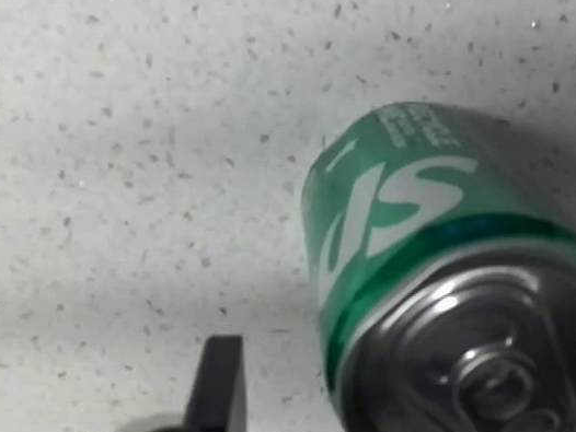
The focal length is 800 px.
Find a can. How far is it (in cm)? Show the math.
Position in the image: (490, 362)
Edges: (342, 419), (561, 218)
Size in the image = sqrt((561 - 342)^2 + (419 - 218)^2) = 297 px
Real size ≈ 5.1 cm
Depth = focal length * real size / size in the image = 800 * 5.1 / 297 = 13.7 cm
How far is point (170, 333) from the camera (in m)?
0.246
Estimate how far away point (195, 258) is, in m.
0.237
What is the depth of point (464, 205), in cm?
14.2
